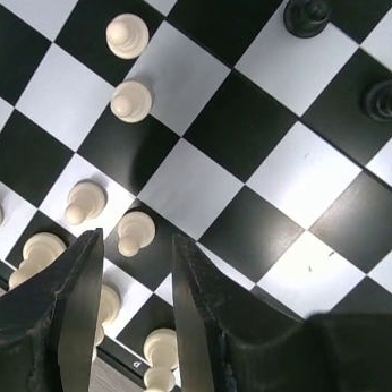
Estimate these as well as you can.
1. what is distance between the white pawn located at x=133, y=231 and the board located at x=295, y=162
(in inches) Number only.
2.7
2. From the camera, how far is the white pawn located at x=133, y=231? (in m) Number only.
0.174
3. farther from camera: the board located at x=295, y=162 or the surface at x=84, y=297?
board located at x=295, y=162
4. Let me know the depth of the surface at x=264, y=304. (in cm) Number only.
9.1
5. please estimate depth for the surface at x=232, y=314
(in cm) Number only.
8.2
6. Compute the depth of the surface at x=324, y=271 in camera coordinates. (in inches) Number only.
7.4
